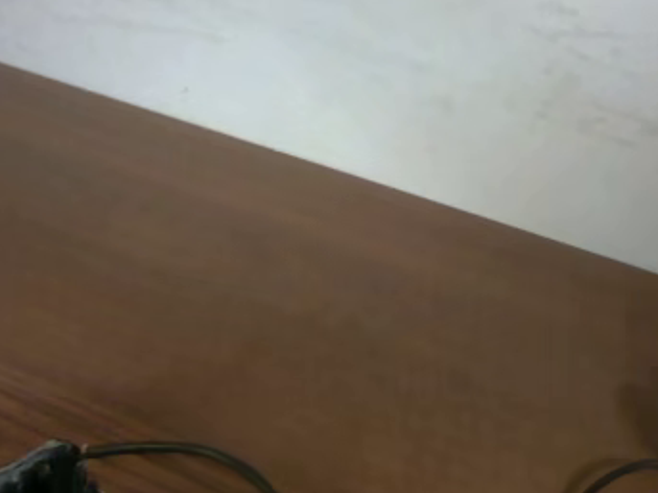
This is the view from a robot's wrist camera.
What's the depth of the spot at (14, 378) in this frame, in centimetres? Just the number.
33.0
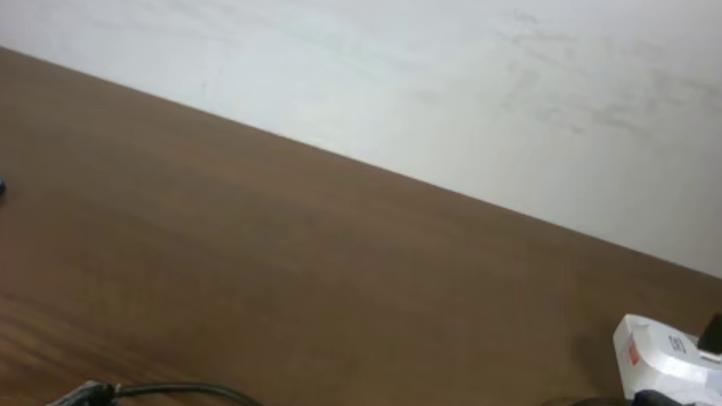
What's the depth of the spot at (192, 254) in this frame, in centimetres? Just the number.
41.0
